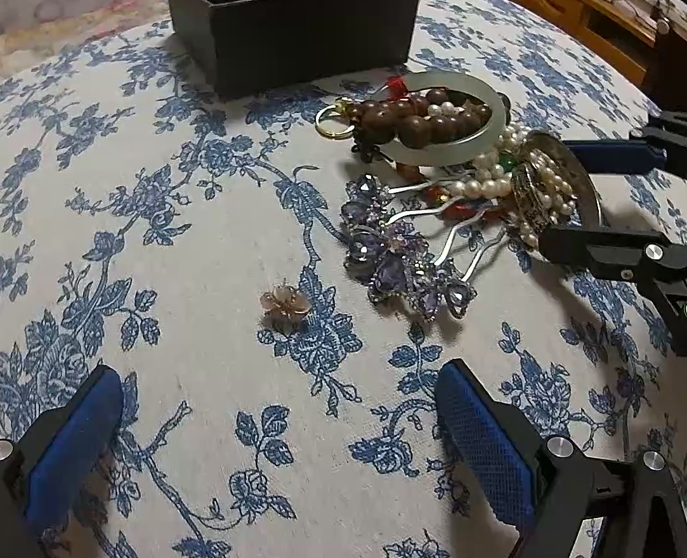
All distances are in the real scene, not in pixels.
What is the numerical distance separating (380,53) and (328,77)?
0.038 metres

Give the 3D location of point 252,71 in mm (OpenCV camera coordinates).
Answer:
(-44, -107, 178)

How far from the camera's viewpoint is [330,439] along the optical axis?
0.109 meters

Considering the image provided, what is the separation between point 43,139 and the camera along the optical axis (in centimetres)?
16.2

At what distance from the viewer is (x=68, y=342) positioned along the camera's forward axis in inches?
4.35

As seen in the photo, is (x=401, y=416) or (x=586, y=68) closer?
(x=401, y=416)

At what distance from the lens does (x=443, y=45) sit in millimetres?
257

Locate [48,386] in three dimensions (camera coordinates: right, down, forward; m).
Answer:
(-0.098, 0.039, 0.101)

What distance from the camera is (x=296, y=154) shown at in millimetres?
170

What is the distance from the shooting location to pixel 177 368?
0.372 ft

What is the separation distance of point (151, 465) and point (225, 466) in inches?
0.89

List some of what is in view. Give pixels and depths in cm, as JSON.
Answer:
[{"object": "small pink flower brooch", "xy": [285, 304], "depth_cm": 12.0}, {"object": "floral bedspread", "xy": [91, 206], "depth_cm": 14.2}]

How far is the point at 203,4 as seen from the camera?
14.1cm

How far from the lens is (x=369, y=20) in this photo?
0.606 feet

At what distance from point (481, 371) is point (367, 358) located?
0.041 meters

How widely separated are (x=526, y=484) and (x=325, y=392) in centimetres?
6.7

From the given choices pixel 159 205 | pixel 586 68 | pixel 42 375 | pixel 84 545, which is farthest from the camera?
pixel 586 68

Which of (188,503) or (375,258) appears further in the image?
(375,258)
